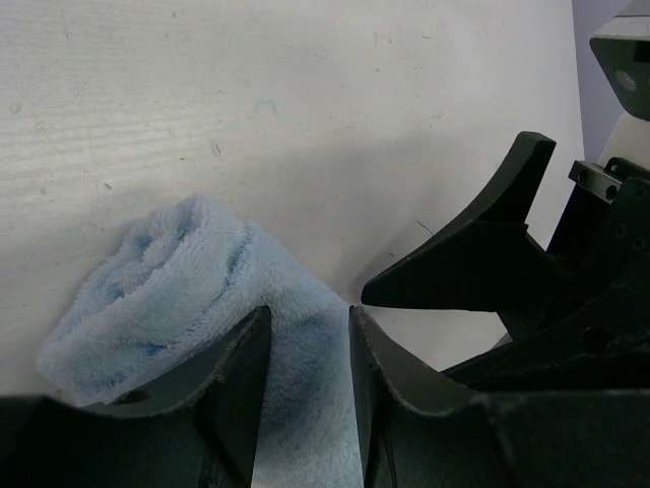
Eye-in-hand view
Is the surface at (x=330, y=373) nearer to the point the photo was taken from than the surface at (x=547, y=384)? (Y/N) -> N
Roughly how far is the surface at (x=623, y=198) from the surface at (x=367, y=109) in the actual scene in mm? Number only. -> 152
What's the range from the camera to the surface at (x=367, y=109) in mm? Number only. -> 250
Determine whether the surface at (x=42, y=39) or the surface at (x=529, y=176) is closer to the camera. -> surface at (x=42, y=39)
